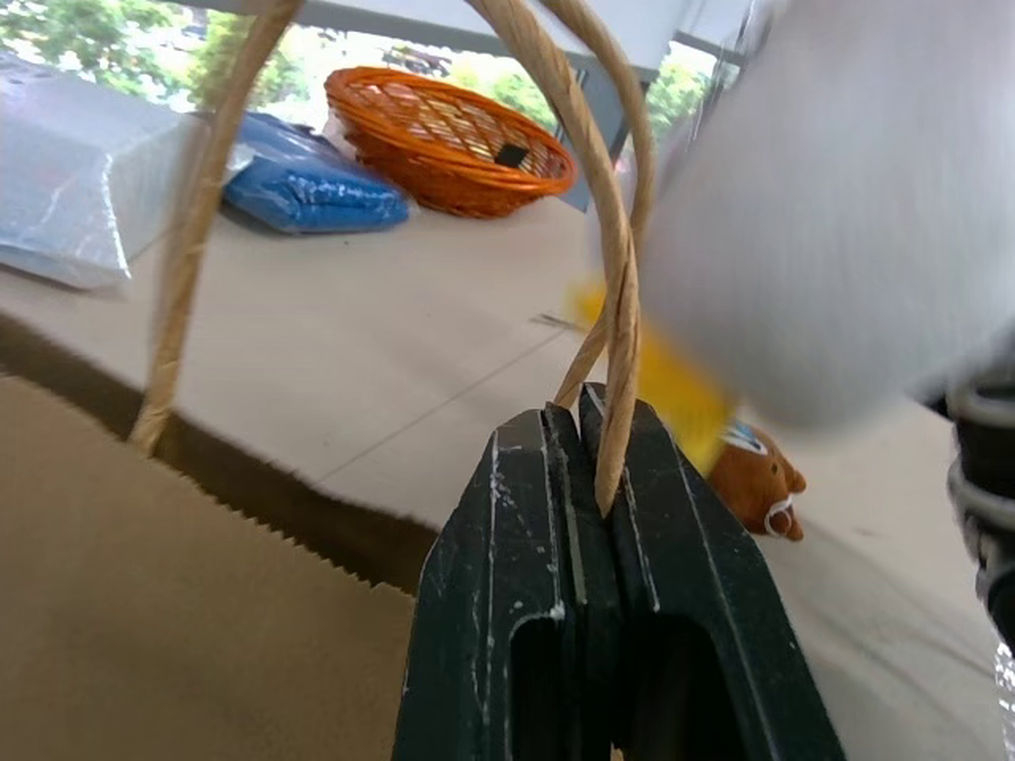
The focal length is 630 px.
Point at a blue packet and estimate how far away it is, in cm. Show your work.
Location: (308, 189)
Edge pixels: (247, 164), (407, 217)
Size in pixels = √((407 − 247)² + (217 − 164)²) = 169 px
Physical size ≈ 13.6 cm
Distance = focal length × physical size ÷ size in pixels = 630 × 13.6 ÷ 169 = 50.7 cm
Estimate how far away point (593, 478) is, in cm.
7.0
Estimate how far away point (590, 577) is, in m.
0.06
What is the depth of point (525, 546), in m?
0.06
